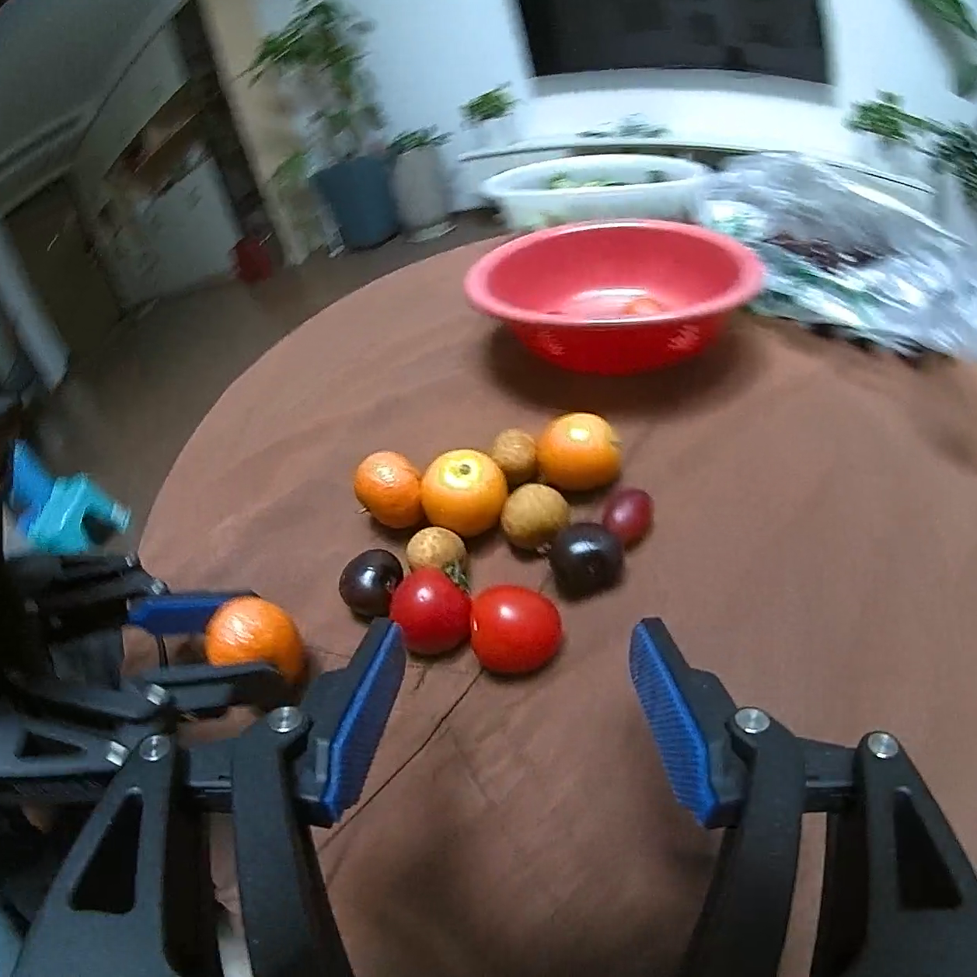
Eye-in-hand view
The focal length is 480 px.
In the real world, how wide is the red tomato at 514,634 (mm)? Around 31 millimeters across.
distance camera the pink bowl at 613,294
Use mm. Approximately 346 millimeters.
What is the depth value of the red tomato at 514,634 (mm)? Around 155 millimeters.
